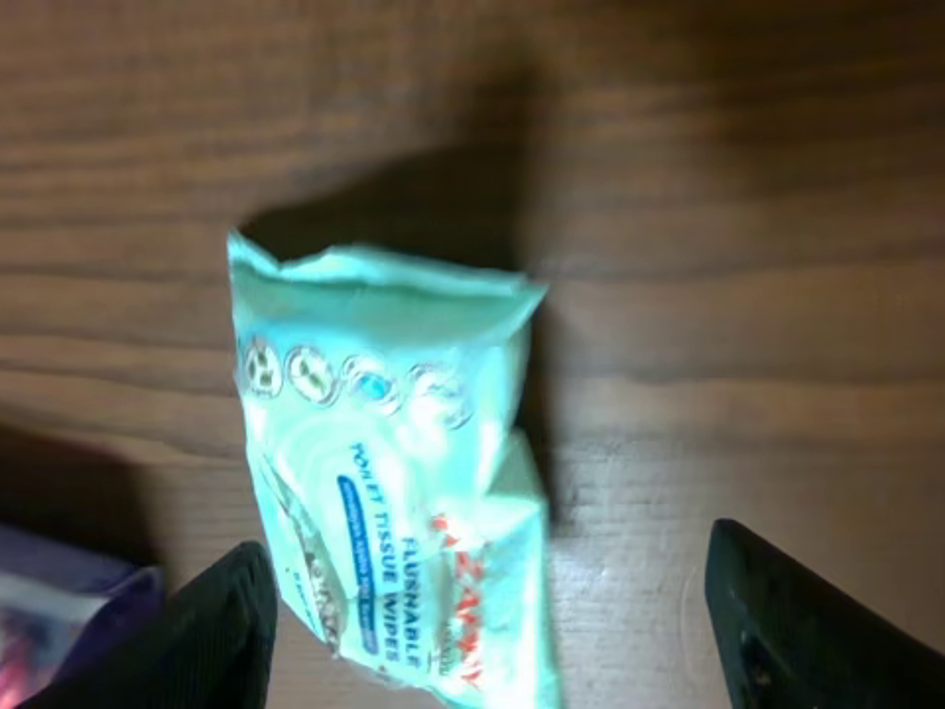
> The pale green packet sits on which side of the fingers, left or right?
left
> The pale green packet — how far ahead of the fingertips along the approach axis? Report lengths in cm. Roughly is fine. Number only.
4
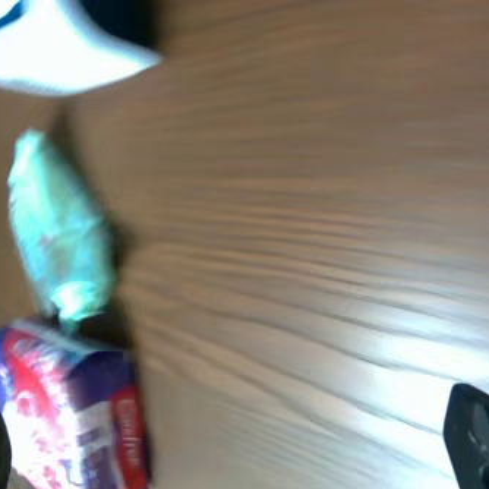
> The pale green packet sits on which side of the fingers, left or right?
left
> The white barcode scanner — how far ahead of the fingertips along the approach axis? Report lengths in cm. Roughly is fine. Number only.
17
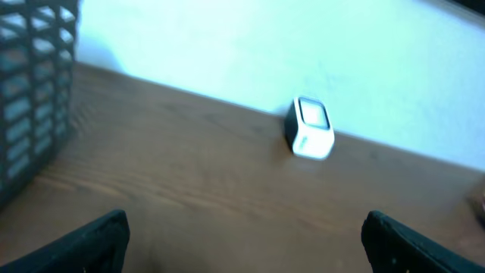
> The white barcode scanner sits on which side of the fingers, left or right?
right
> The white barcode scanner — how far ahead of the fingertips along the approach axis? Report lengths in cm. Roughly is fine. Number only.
38
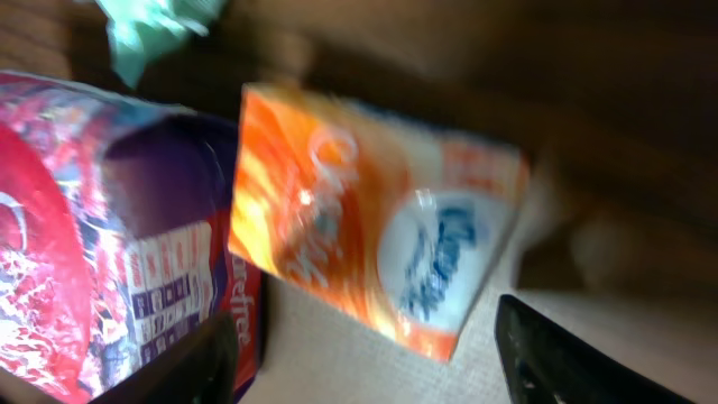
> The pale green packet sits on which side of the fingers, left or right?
left
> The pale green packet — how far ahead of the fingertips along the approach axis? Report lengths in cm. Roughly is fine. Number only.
4
